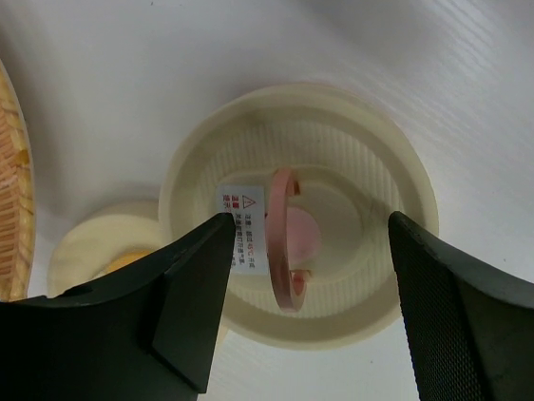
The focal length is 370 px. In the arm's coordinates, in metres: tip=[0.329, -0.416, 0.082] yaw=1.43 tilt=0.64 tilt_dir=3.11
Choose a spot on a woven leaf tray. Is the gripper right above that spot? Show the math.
Woven leaf tray: pixel (23, 239)
Going straight down, the gripper lands at: (308, 221)
Error right in the image ≈ -0.149 m
Error up in the image ≈ -0.022 m
Image right, in the arm's axes = (cos(yaw), sin(yaw)) = (cos(1.43), sin(1.43)) = (0.140, 0.990)
Image up, in the arm's axes = (-sin(yaw), cos(yaw)) = (-0.990, 0.140)
Move = error right * image right + error up * image up = -0.149 * (0.140, 0.990) + (-0.022) * (-0.990, 0.140) = (0.001, -0.151) m
New position = tip + move = (0.329, -0.416) + (0.001, -0.151) = (0.330, -0.567) m
Distance to move = sqrt(0.001^2 + (-0.151)^2) = 0.151 m
Lined up (within 0.02 m)? 0.151 >= 0.02, so no
